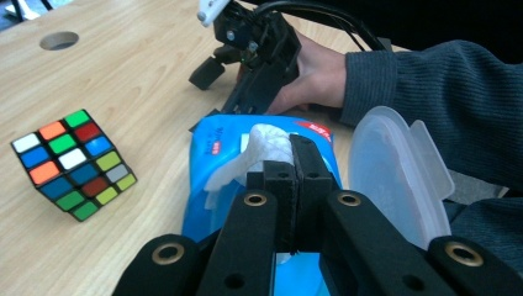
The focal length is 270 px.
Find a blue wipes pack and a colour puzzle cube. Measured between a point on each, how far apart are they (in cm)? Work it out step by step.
Blue wipes pack: pixel (233, 138), depth: about 18.9 cm
Colour puzzle cube: pixel (80, 174), depth: about 19.4 cm
Gap in the image plane: about 11.5 cm
Depth gap = 19.4 - 18.9 = 0.5 cm
Distance = sqrt(gap in the image plane^2 + depth gap^2) = sqrt(11.5^2 + 0.5^2) = 11.5 cm
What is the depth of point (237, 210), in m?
0.068
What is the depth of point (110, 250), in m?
0.208
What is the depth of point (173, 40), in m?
0.391
